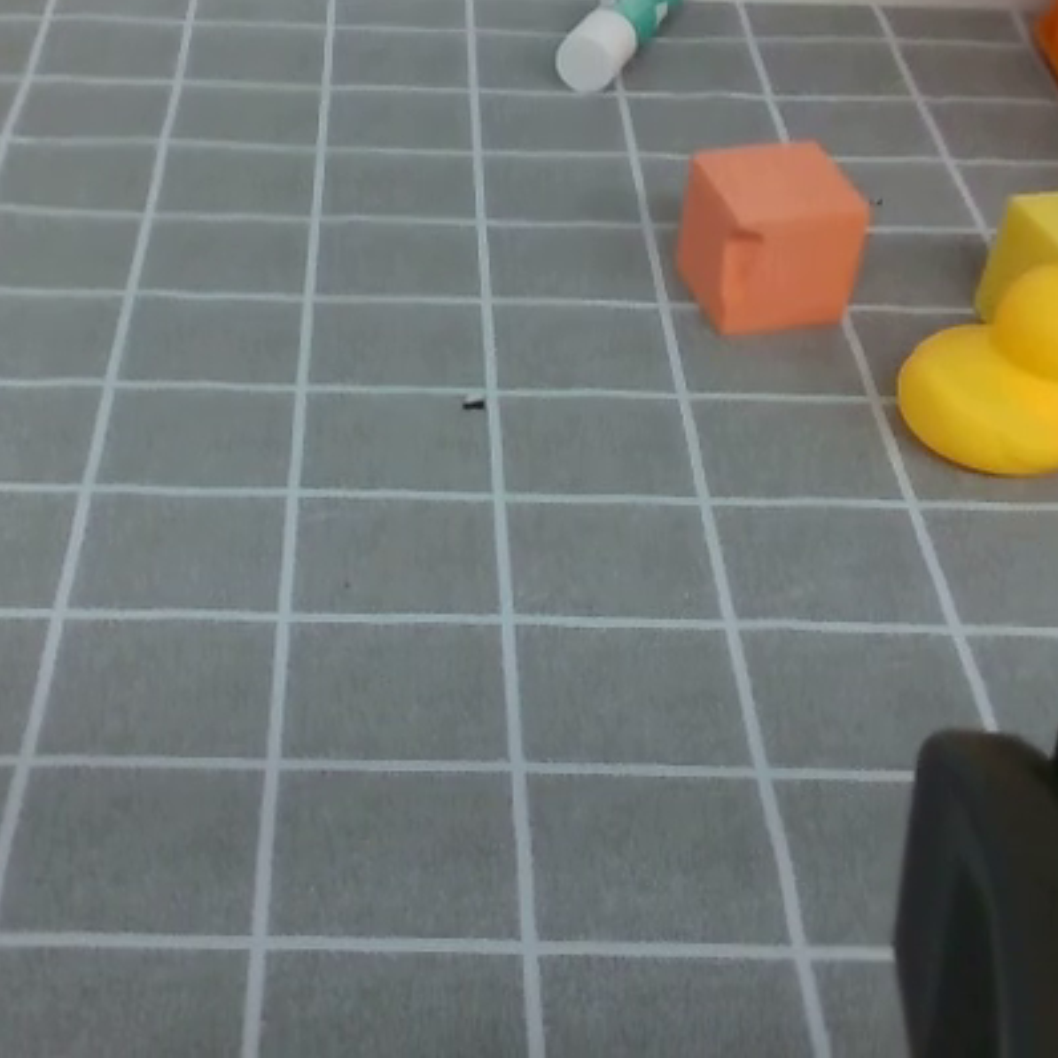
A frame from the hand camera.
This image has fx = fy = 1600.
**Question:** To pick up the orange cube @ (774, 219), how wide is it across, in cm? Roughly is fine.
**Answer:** roughly 5 cm

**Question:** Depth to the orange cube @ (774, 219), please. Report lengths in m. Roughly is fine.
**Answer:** roughly 0.41 m

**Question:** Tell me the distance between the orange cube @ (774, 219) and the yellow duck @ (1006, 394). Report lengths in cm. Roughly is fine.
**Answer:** roughly 7 cm

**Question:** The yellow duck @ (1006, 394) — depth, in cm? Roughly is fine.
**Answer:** roughly 38 cm

